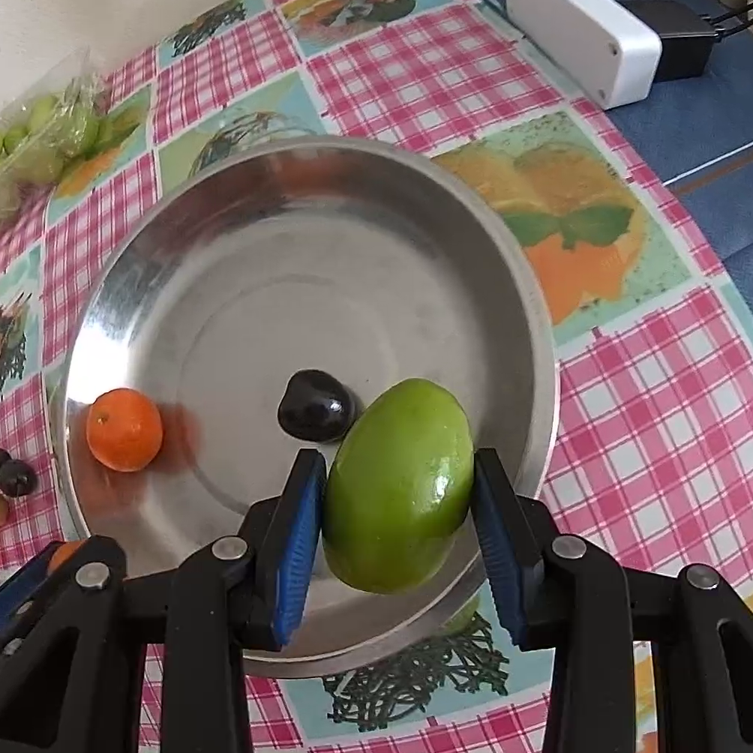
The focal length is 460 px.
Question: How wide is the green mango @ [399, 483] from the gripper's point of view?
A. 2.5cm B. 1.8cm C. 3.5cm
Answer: C

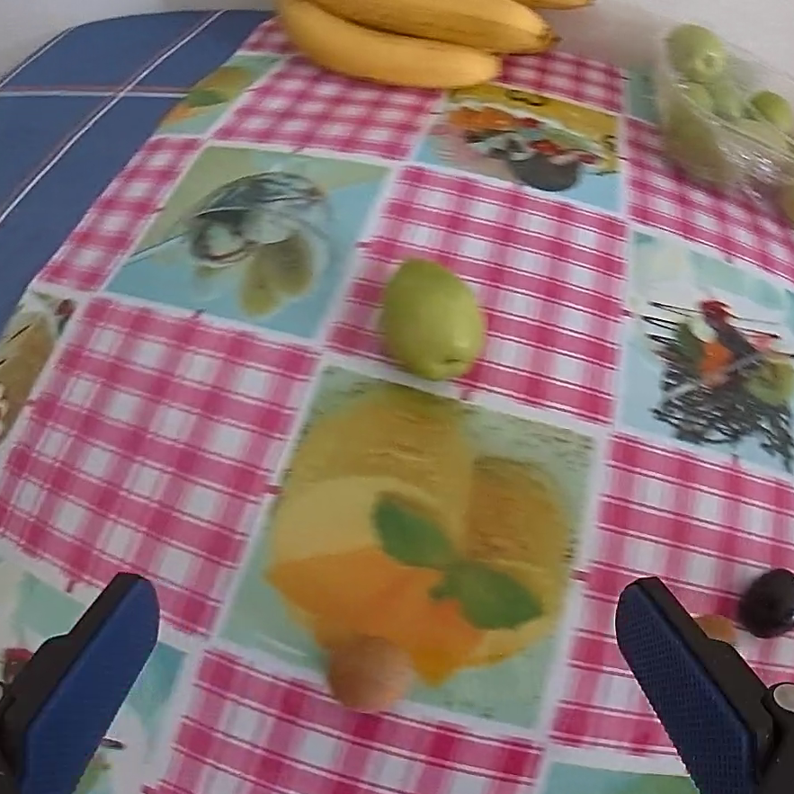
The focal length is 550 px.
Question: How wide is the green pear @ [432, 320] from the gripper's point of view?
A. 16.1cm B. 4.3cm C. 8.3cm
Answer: B

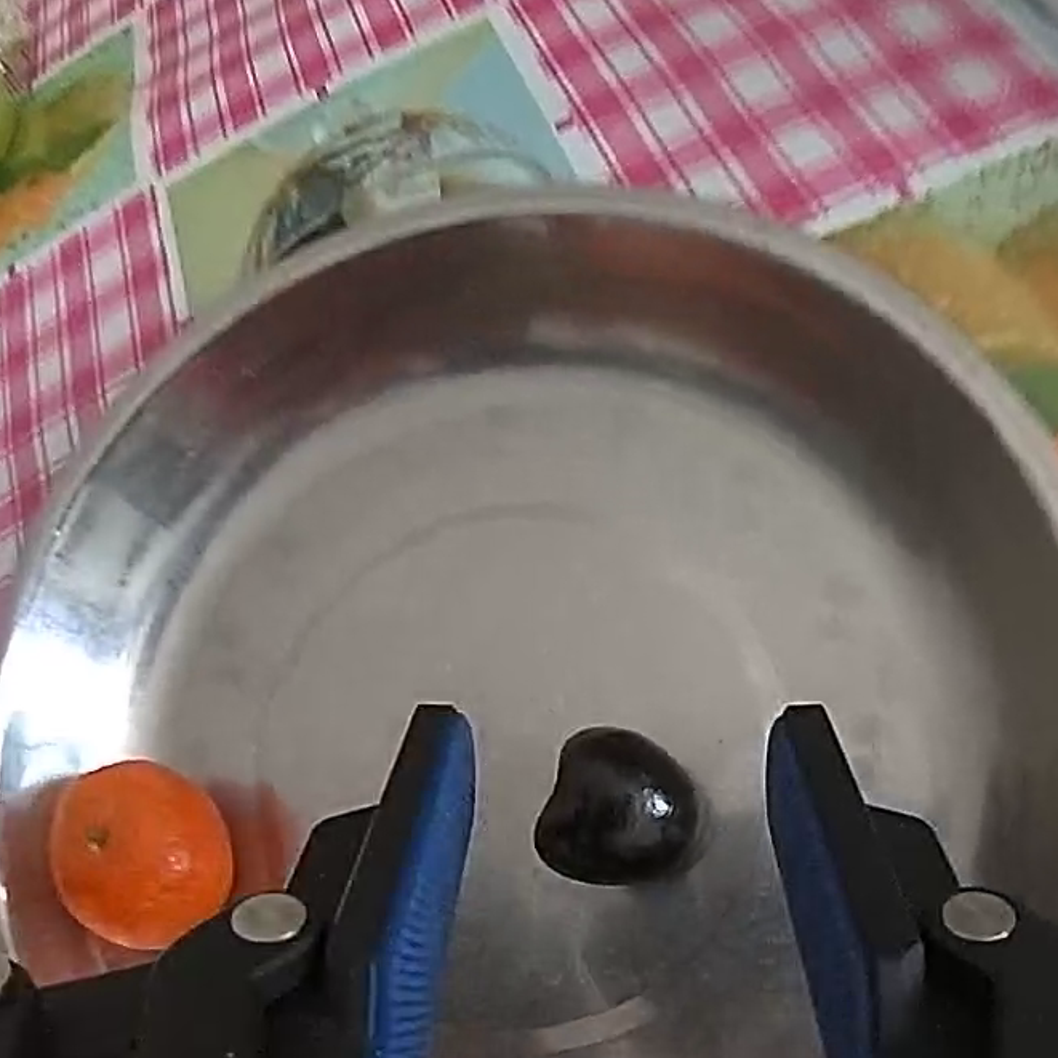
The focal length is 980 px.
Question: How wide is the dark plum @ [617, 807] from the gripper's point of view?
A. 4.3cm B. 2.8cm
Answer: B

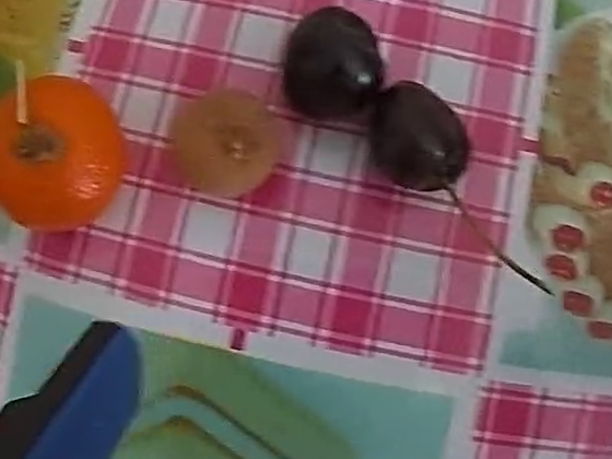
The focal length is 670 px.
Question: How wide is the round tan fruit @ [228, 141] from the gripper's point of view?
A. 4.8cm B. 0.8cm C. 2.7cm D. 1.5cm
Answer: C

